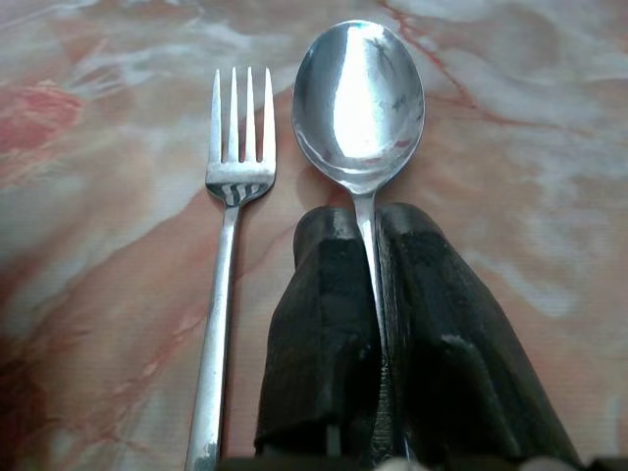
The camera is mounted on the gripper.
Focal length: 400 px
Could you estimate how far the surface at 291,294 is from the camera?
77 mm.
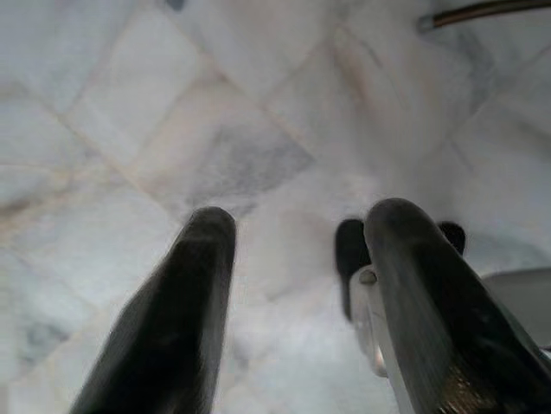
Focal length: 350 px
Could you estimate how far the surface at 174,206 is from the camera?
627 mm.
